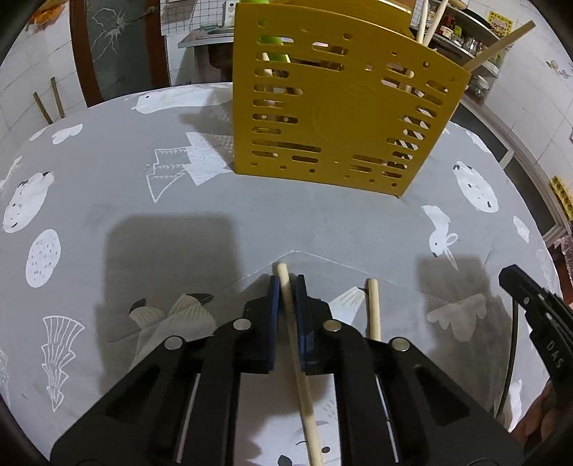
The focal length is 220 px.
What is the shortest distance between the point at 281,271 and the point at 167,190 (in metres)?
0.105

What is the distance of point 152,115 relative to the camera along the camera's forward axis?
20.1 centimetres

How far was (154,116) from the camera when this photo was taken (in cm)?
19.9

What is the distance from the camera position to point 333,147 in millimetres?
146

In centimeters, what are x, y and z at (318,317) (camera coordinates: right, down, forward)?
(1.3, 3.7, 8.7)

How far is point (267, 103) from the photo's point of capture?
121mm

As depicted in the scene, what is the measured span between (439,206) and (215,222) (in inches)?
8.04

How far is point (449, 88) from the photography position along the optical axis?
0.303 ft

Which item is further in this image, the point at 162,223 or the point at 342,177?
the point at 342,177

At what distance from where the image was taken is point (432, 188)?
194mm

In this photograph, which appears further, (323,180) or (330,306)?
(323,180)

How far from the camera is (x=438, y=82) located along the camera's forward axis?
3.60 inches

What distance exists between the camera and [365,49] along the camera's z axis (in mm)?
85

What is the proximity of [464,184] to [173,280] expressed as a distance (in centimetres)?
32.6

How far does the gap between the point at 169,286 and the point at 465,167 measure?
37.5 cm

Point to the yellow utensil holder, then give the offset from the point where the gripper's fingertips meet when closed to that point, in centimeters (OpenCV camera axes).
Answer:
(337,118), offset (3.2, -10.5, -0.4)

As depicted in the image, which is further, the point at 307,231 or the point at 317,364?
the point at 307,231

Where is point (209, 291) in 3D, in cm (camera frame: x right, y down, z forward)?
(-4.4, 3.6, 11.8)

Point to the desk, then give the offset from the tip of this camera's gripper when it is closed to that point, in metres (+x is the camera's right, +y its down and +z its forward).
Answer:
(179, 222), offset (-0.072, -0.039, 0.007)
